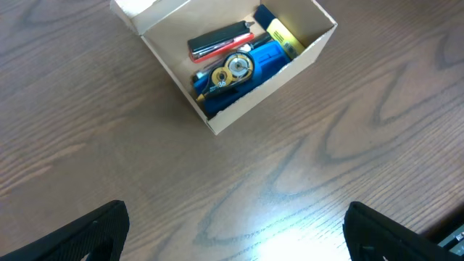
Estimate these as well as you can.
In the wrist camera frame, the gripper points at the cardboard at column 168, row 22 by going up.
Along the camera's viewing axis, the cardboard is 295mm out.
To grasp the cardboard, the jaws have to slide left.
